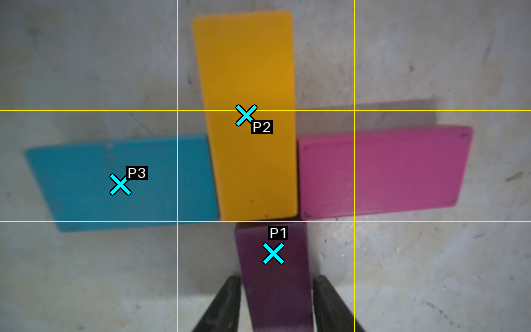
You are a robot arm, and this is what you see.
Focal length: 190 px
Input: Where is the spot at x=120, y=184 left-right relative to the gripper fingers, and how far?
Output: Left 2.0 inches
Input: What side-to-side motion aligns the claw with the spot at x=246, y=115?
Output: Left 0.3 inches
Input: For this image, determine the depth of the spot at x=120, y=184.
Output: ~2.4 inches
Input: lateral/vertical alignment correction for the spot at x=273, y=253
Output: Right 0.0 inches, up 1.2 inches
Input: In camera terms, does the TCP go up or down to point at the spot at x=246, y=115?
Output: Up
